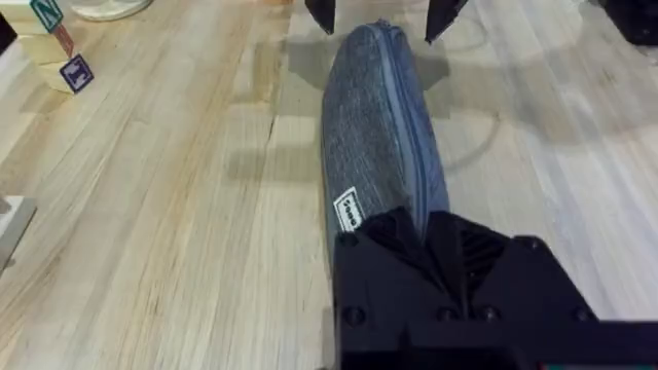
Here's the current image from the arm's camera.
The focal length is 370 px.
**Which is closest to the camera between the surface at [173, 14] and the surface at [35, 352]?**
the surface at [35, 352]

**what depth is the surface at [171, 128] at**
345 mm

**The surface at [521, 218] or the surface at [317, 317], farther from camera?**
the surface at [521, 218]

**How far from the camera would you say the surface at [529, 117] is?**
349 mm

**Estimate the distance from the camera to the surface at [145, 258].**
270 mm

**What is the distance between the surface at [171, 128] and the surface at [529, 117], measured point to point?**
333 mm

